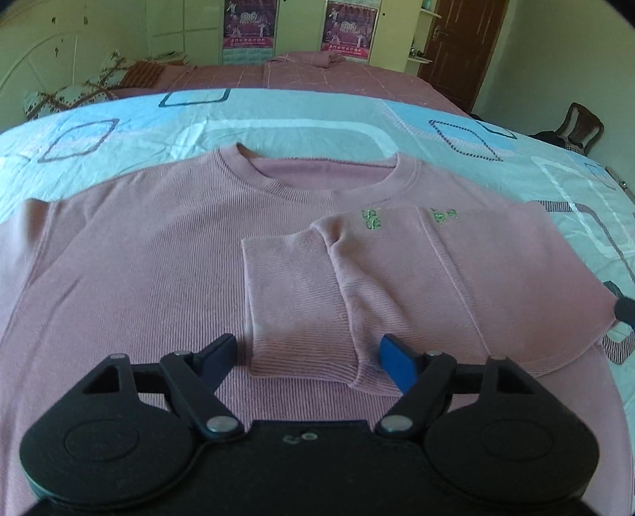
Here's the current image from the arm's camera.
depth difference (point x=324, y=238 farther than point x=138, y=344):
5.7 centimeters.
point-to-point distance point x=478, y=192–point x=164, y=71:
177.9 centimeters.
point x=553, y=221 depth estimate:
28.8 centimeters.
